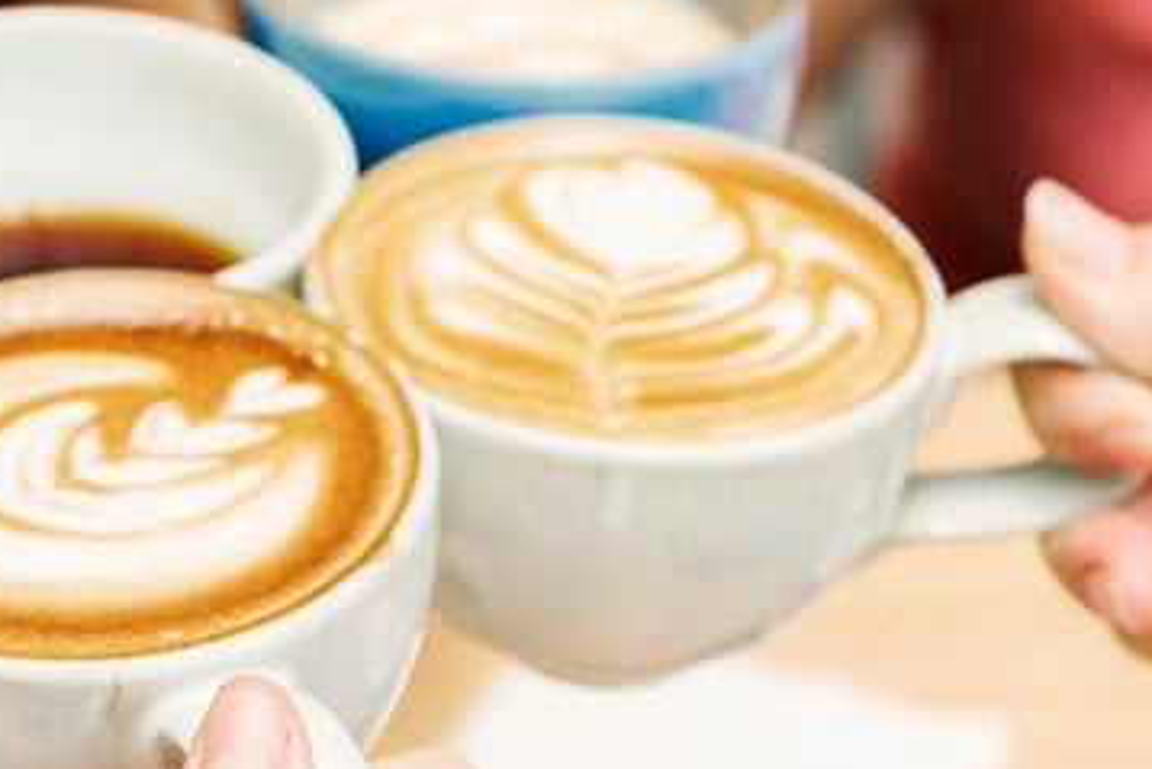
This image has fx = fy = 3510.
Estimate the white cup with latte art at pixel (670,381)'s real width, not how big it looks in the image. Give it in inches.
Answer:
around 3.9 inches
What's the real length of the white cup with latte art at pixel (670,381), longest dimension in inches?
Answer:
around 5.8 inches
